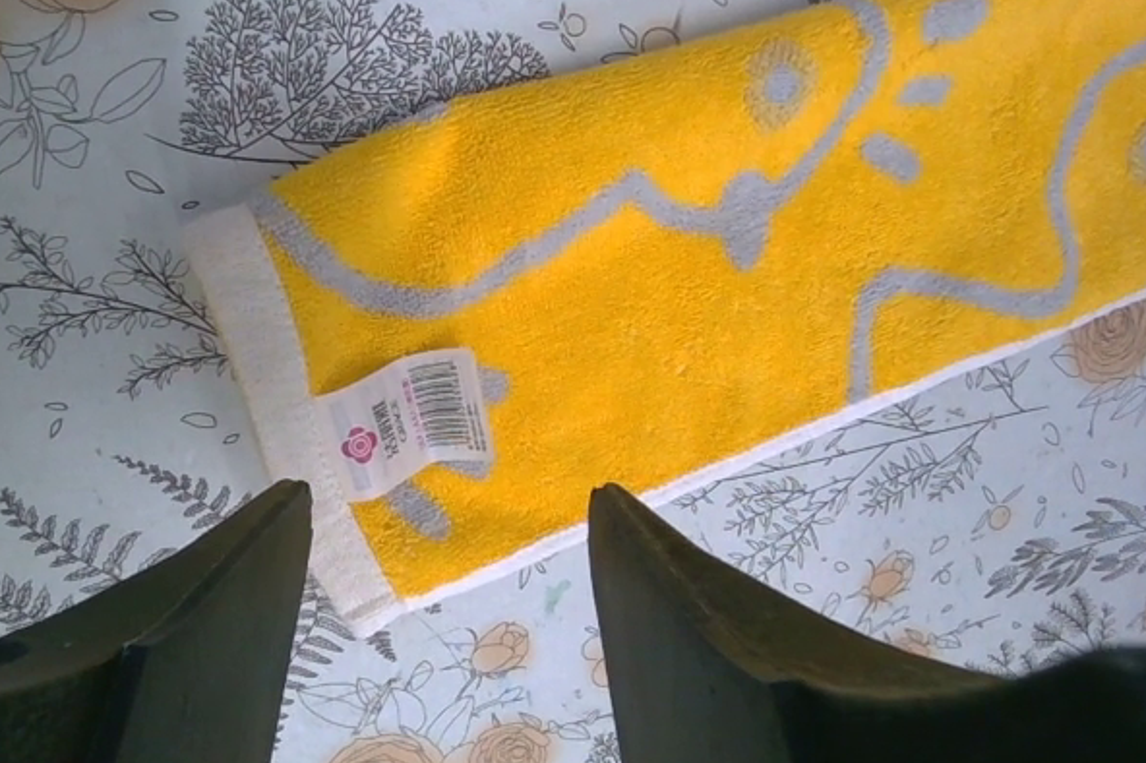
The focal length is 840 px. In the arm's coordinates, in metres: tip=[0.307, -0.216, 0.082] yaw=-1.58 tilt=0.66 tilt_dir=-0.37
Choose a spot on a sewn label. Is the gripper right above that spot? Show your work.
Sewn label: at (415, 425)
Spot straight below the gripper: (385, 405)
Offset right in the picture: about 0.008 m
Offset up in the picture: about -0.007 m
Picture right, in the arm's axes = (cos(yaw), sin(yaw)) = (cos(-1.58), sin(-1.58)) = (-0.009, -1.000)
Picture up, in the arm's axes = (-sin(yaw), cos(yaw)) = (1.000, -0.009)
Move = offset right * picture right + offset up * picture up = 0.008 * (-0.009, -1.000) + (-0.007) * (1.000, -0.009) = (-0.007, -0.008) m
New position = tip + move = (0.307, -0.216) + (-0.007, -0.008) = (0.300, -0.224) m
Distance to move = sqrt((-0.007)^2 + (-0.008)^2) = 0.011 m
Lined up (within 0.02 m)? 0.011 < 0.02, so yes
